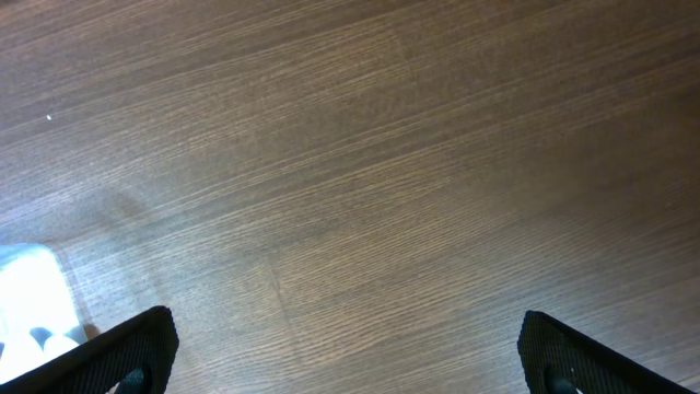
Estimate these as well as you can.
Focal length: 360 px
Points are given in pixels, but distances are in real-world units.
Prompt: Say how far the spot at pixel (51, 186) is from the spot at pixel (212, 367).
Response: about 20.6 centimetres

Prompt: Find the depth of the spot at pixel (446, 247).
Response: about 29.7 centimetres

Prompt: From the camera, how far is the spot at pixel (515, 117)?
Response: about 30.1 centimetres

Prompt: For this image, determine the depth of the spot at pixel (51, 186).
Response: about 29.9 centimetres

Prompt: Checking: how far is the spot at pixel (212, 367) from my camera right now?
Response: about 29.4 centimetres

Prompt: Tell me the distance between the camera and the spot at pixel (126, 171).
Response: about 30.0 centimetres

